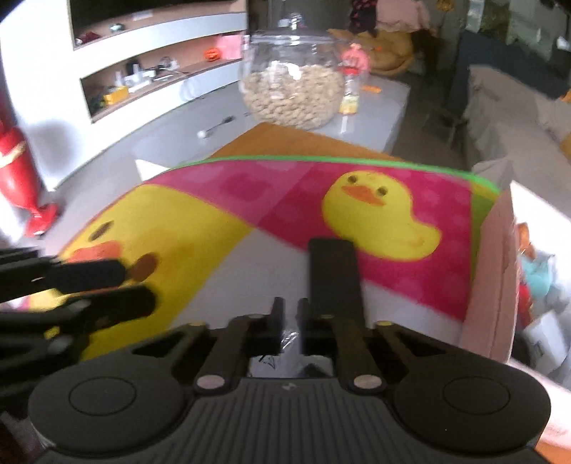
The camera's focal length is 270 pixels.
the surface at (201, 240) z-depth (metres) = 0.214
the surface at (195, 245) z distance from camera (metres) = 0.210
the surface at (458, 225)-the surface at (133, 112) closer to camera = surface at (458, 225)
